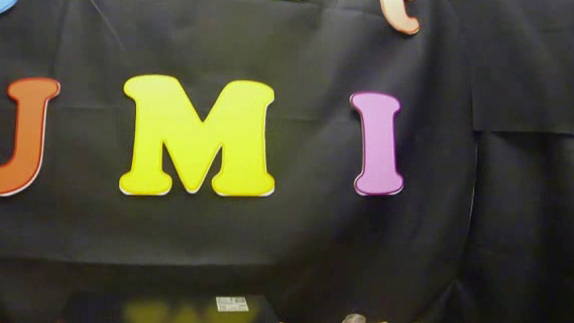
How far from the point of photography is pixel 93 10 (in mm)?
557

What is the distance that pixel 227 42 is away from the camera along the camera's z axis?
676mm

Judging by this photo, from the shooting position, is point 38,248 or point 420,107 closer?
point 38,248

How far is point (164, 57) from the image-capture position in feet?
2.069

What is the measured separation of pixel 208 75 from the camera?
667mm

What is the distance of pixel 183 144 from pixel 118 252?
0.293m

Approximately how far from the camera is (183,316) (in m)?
0.373

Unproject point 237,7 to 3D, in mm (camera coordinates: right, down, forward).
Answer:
(-89, -412, 677)

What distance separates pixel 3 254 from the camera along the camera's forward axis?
45.4cm

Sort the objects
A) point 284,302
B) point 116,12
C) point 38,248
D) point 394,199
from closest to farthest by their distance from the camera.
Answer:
1. point 38,248
2. point 116,12
3. point 284,302
4. point 394,199

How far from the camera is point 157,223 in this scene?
61.3cm

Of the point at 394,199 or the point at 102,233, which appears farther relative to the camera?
the point at 394,199

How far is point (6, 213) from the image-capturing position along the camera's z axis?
0.468m

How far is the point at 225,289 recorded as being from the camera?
25.56 inches

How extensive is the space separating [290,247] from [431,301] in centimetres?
58.9

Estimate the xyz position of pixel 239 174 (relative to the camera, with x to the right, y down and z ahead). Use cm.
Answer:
(-10.2, 3.1, 69.0)

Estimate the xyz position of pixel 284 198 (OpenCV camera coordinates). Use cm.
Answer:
(-0.3, 9.2, 71.1)

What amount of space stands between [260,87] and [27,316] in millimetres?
803

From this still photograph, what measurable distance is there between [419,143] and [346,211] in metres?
0.313

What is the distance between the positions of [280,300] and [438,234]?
51.9 centimetres

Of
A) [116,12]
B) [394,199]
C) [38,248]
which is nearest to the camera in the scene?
[38,248]

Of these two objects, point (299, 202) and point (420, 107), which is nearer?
point (299, 202)

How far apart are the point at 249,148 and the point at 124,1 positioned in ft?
1.588
